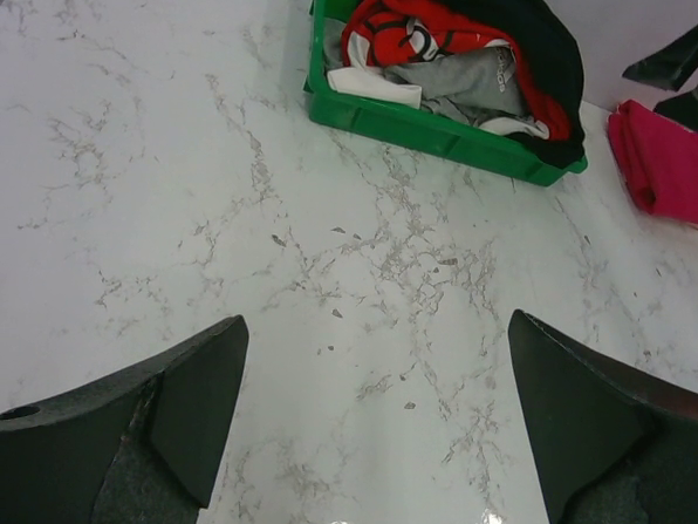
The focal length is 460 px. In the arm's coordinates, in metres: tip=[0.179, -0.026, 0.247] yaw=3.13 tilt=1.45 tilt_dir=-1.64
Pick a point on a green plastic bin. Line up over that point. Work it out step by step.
Green plastic bin: at (394, 123)
Spot straight below the gripper: (254, 453)
Error right in the image ≈ 0.100 m
Error up in the image ≈ 0.351 m
Image right, in the arm's axes = (cos(yaw), sin(yaw)) = (cos(3.13), sin(3.13)) = (-1.000, 0.012)
Image up, in the arm's axes = (-sin(yaw), cos(yaw)) = (-0.012, -1.000)
Move = error right × image right + error up × image up = 0.100 × (-1.000, 0.012) + 0.351 × (-0.012, -1.000) = (-0.104, -0.350) m
Goal = tip + move = (0.179, -0.026) + (-0.104, -0.350) = (0.075, -0.376) m
Length of the move = √((-0.104)² + (-0.350)²) = 0.365 m
Lined up before moving (within 0.02 m)? 0.365 ≥ 0.02, so no
